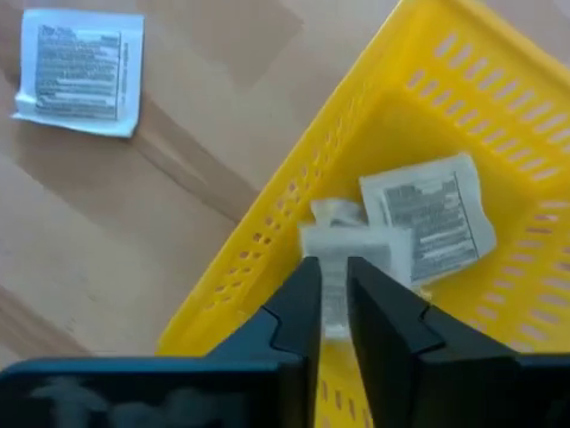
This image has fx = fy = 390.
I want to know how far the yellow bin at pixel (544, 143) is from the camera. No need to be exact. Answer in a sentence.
The yellow bin at pixel (544, 143) lies at roughly 15 centimetres from the camera.
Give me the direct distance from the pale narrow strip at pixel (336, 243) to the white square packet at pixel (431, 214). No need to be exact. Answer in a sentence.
Measured point to point, the pale narrow strip at pixel (336, 243) and the white square packet at pixel (431, 214) are 5 centimetres apart.
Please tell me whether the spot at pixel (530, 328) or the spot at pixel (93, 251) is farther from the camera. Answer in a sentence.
Comparing the spot at pixel (530, 328) with the spot at pixel (93, 251), the object at greater depth is the spot at pixel (93, 251).
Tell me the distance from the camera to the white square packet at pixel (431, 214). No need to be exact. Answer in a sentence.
The z-distance from the camera to the white square packet at pixel (431, 214) is 16 centimetres.
